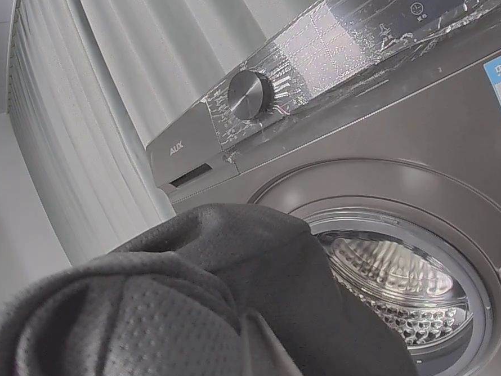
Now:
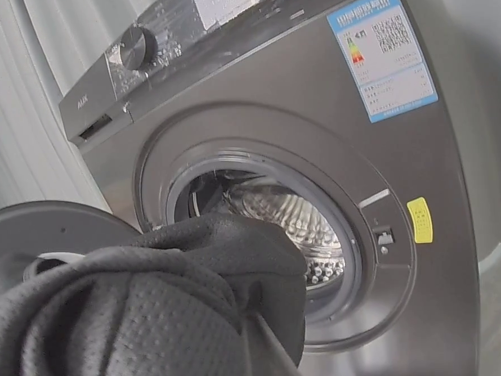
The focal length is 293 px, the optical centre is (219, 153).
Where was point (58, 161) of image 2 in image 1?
[130, 195]
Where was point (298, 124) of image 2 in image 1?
[442, 183]
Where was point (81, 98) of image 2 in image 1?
[174, 144]
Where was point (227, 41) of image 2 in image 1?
[362, 90]
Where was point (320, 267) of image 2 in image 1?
[428, 318]
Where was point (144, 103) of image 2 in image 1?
[255, 154]
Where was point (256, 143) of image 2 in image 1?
[390, 203]
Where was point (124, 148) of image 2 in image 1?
[224, 200]
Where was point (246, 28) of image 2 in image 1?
[389, 77]
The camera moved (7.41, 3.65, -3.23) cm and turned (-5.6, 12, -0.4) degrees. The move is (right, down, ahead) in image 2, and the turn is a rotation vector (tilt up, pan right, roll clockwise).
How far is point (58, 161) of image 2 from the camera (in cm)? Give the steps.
In image 1: (130, 195)
Lens distortion: too large to triangulate
Estimated depth ≈ 150.0 cm
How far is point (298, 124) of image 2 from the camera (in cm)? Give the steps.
In image 1: (442, 183)
Lens distortion: too large to triangulate
Estimated depth ≈ 31.2 cm
